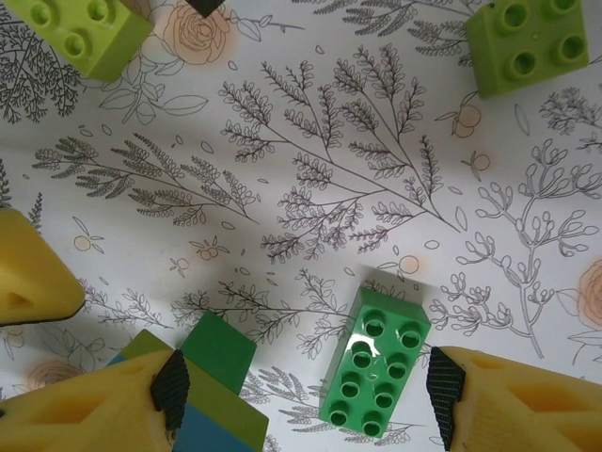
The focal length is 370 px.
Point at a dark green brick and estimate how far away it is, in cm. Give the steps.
Pixel: (374, 369)
Opposite edges: (349, 429), (398, 299)
Size in pixels = √((398 - 349)² + (429 - 299)²) = 139 px
True size ≈ 6.5 cm
Distance = focal length × true size / size in pixels = 370 × 6.5 / 139 = 17.3 cm
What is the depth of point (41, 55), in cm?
16.2
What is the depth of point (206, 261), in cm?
17.9
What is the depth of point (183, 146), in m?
0.167
